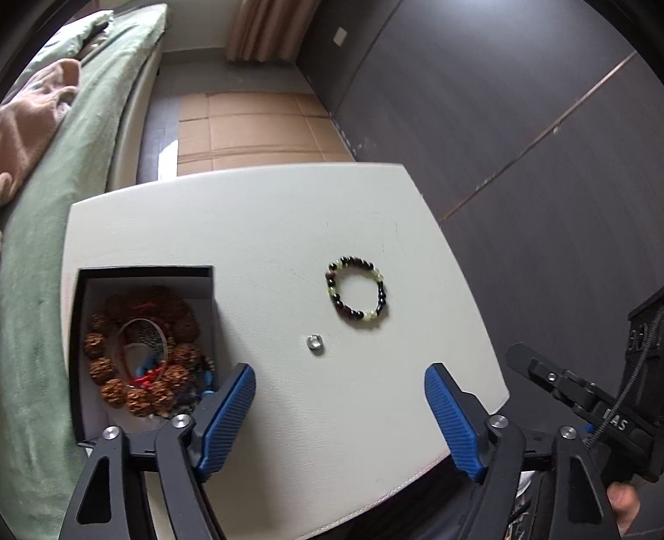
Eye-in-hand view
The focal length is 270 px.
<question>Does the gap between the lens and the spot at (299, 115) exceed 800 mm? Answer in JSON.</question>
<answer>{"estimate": true}</answer>
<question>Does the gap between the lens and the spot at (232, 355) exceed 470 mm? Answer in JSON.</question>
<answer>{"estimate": false}</answer>
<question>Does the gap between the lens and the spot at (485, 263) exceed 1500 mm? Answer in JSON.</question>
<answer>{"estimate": false}</answer>
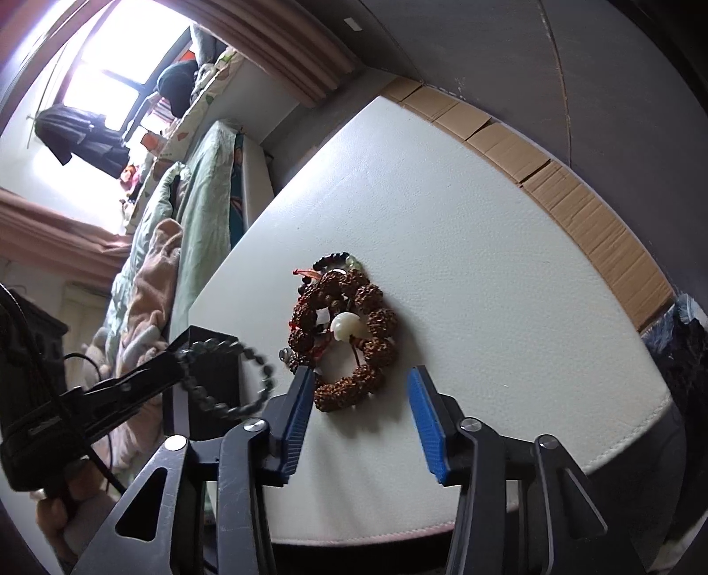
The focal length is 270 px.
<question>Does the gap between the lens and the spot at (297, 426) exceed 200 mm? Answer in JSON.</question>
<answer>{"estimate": false}</answer>
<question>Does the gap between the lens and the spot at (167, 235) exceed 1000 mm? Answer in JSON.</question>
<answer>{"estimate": false}</answer>
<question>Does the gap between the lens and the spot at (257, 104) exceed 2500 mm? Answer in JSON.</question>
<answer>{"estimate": false}</answer>
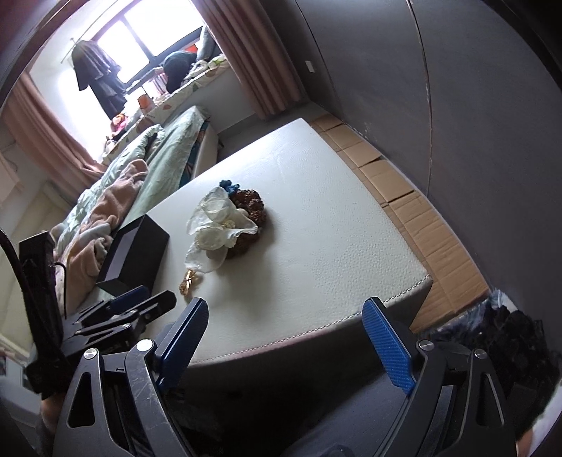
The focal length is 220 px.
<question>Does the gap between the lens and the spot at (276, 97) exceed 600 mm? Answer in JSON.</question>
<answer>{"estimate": true}</answer>
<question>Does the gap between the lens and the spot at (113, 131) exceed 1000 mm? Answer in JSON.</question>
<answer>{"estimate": true}</answer>
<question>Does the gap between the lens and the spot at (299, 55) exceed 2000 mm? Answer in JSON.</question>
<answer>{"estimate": false}</answer>
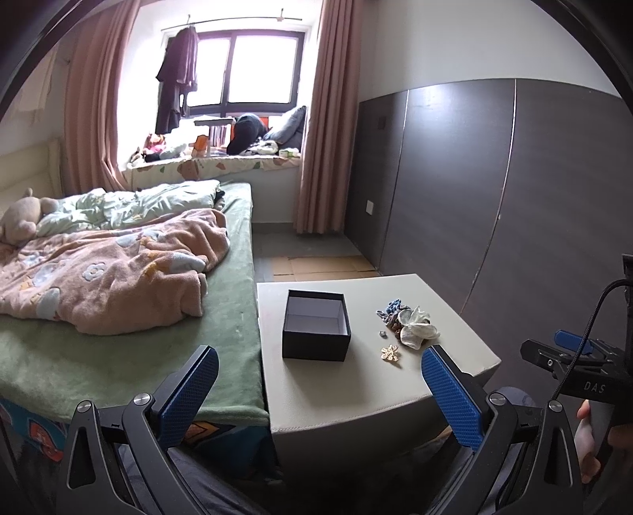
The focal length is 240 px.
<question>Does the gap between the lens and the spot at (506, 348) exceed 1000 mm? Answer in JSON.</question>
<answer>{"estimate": false}</answer>
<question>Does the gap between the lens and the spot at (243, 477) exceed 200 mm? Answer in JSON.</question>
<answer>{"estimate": true}</answer>
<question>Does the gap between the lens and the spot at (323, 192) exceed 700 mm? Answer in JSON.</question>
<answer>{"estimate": true}</answer>
